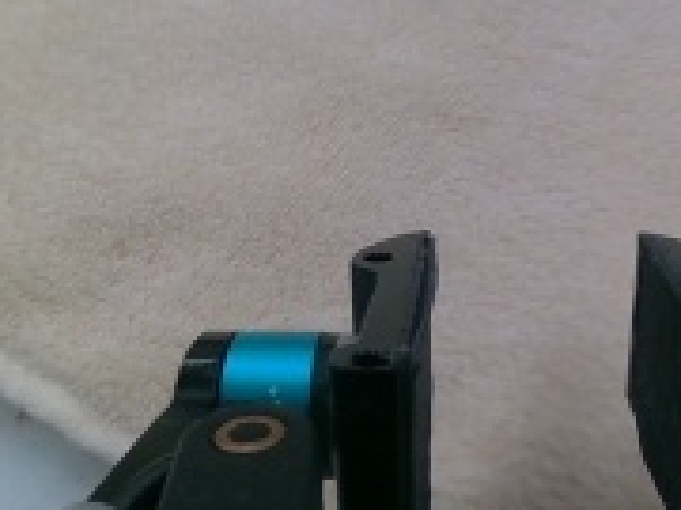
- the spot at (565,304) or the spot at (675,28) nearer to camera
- the spot at (565,304)
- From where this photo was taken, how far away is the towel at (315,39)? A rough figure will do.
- approximately 19 centimeters
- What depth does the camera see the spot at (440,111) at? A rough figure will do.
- approximately 18 centimeters
